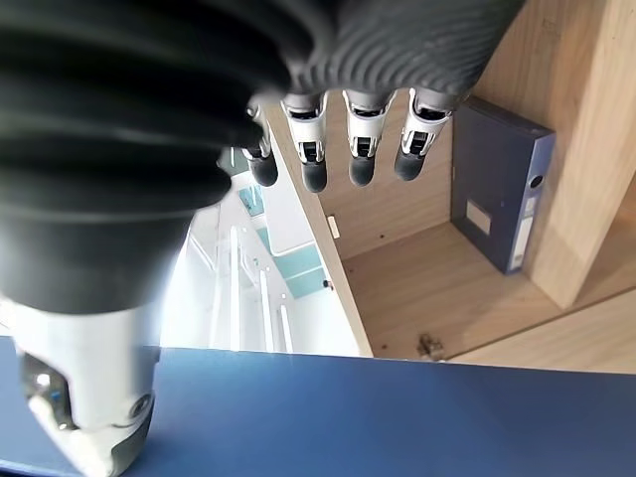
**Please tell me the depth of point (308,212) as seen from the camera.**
Roughly 28.1 cm from the viewpoint.

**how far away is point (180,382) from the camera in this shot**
It's roughly 13.1 cm from the lens.

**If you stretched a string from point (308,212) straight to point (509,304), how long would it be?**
Best guess: 51.1 cm.

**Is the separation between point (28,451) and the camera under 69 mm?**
no

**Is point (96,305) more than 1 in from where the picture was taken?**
yes

